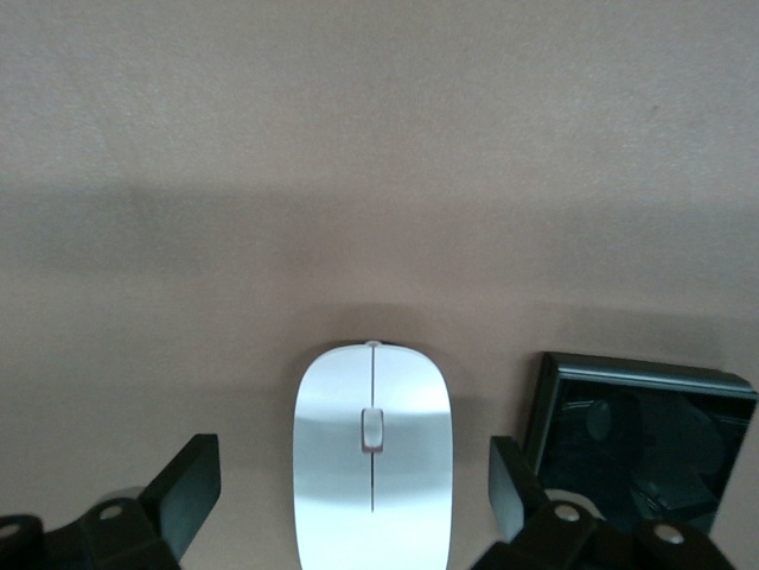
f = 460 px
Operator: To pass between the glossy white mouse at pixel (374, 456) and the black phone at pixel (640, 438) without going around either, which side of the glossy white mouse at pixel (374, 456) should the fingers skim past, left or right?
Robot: Right.
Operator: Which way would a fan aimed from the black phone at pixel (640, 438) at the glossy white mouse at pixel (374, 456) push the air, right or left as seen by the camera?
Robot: Left.
